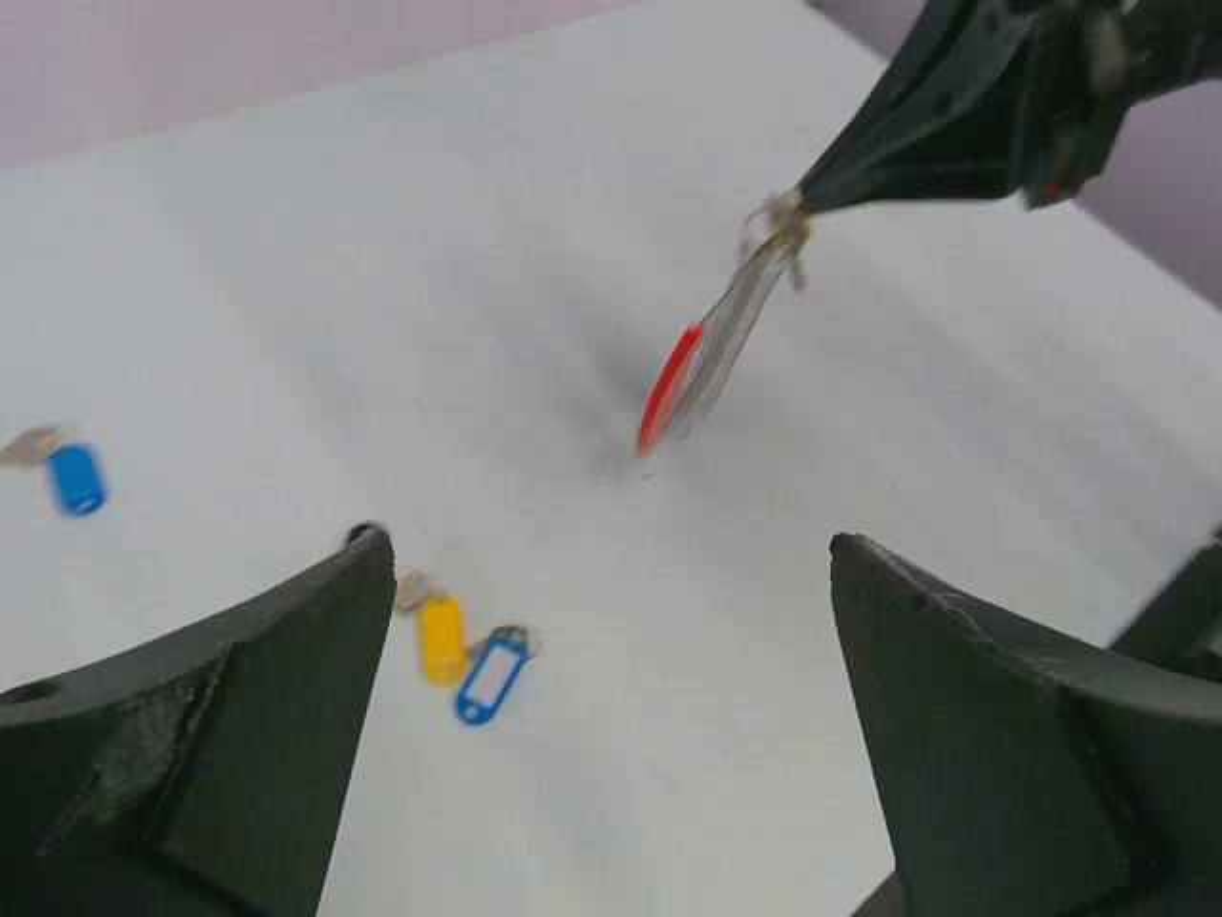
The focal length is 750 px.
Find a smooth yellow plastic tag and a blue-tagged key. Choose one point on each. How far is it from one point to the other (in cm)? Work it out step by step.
Smooth yellow plastic tag: at (443, 631), depth: about 39.0 cm
Blue-tagged key: at (485, 688), depth: about 38.0 cm
Gap across the image: about 3.6 cm
Depth gap = 39.0 - 38.0 = 1.0 cm
Distance = sqrt(gap across the image^2 + depth gap^2) = sqrt(3.6^2 + 1.0^2) = 3.7 cm
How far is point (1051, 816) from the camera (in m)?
0.075
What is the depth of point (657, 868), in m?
0.353
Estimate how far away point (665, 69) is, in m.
0.694
